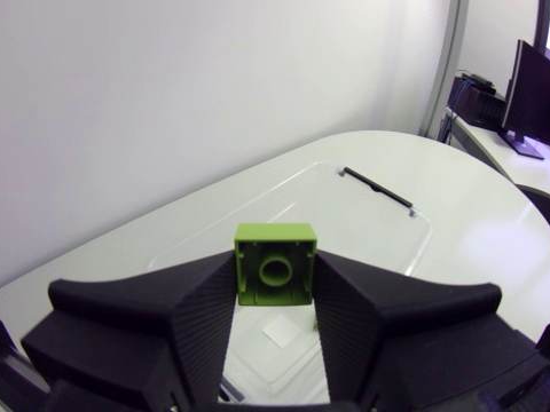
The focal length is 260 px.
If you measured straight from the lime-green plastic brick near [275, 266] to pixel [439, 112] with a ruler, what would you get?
Approx. 984 millimeters.
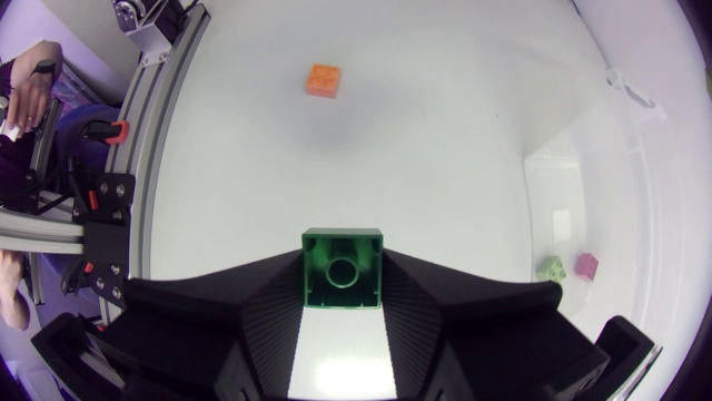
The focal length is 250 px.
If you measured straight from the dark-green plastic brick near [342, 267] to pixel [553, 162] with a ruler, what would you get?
Approx. 332 millimeters.
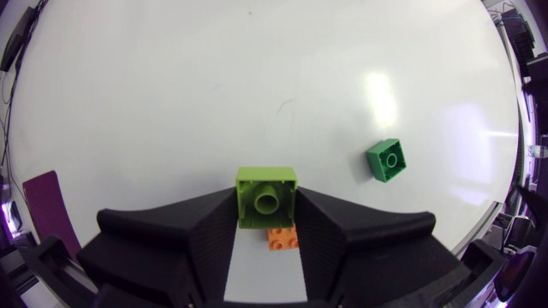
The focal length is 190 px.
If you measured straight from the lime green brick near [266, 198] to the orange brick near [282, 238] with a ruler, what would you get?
Approx. 74 millimeters.
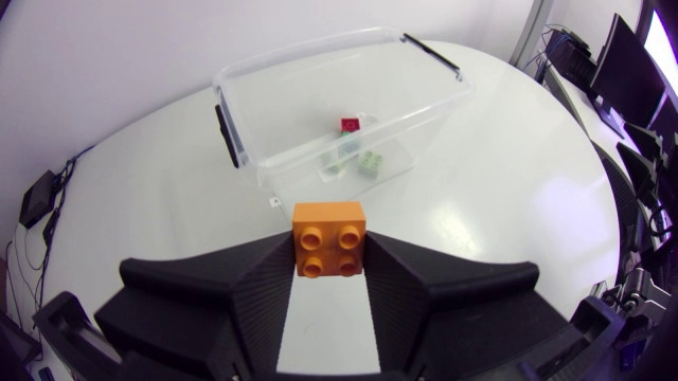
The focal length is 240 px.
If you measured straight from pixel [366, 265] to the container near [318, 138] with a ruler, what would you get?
Approx. 349 millimeters.
